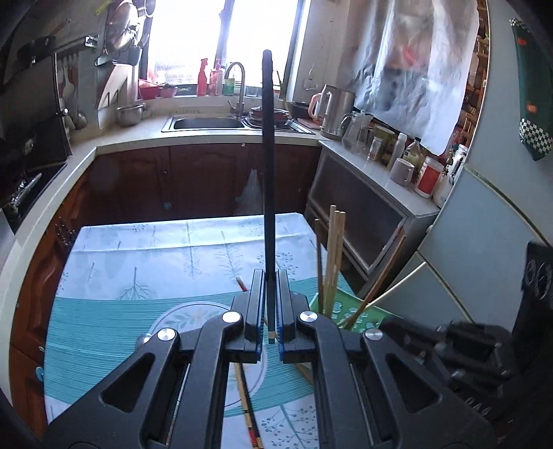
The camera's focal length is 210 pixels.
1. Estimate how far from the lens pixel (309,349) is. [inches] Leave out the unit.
2.5
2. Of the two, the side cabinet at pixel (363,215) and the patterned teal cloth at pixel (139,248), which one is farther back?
side cabinet
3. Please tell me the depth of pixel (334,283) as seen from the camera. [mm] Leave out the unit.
244
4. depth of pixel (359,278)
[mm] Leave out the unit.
898
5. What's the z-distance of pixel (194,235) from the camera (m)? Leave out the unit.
0.488
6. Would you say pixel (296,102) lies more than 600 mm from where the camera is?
Yes
